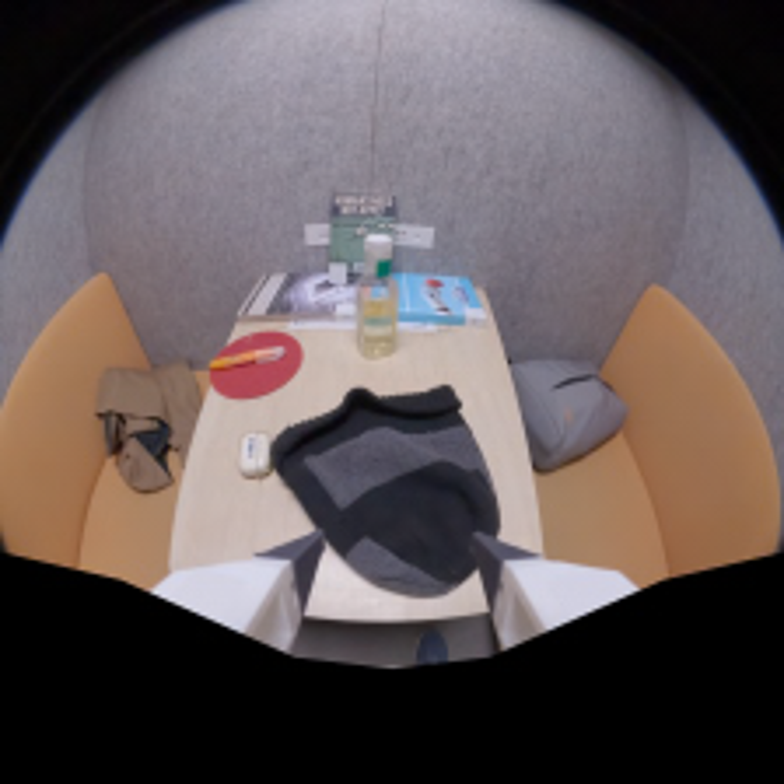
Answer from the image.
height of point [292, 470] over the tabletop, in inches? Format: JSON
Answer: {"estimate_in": 1.6}
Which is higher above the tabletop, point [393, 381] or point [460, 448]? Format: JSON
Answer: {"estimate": "point [460, 448]"}
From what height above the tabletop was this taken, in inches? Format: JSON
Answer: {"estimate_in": 13.0}
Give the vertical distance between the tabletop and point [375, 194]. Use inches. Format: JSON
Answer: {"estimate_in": 8.9}
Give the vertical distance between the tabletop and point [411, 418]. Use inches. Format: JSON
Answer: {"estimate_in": 1.0}
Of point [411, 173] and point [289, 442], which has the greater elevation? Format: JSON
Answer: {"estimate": "point [411, 173]"}
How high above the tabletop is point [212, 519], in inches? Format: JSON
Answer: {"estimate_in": 0.0}
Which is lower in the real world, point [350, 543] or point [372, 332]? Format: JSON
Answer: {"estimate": "point [350, 543]"}
